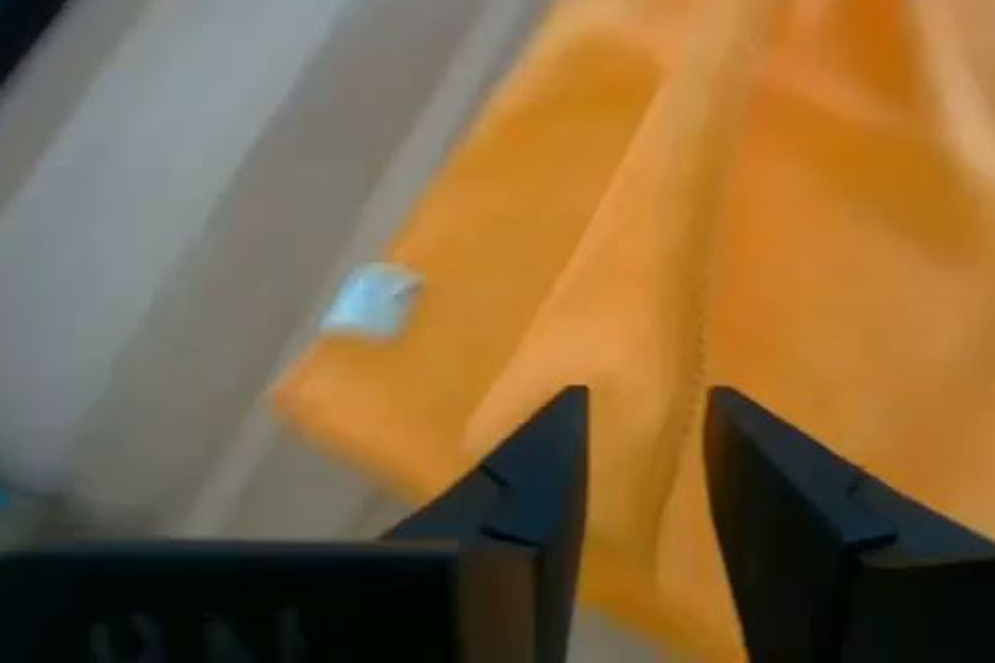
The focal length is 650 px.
How wide do my fingers need to spread to hold the small white tag?
Answer:
2.4 cm
What distance is the small white tag from the camera at?
Answer:
18.9 cm
